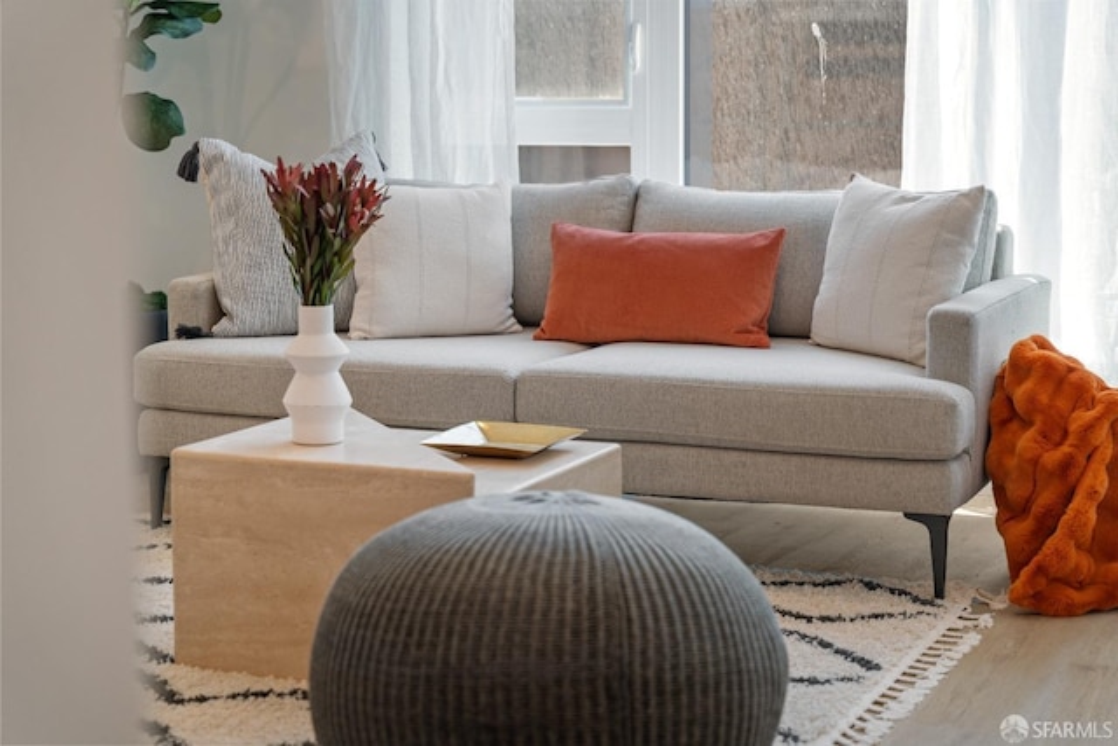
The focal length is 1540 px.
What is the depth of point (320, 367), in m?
2.756
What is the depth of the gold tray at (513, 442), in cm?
276.4
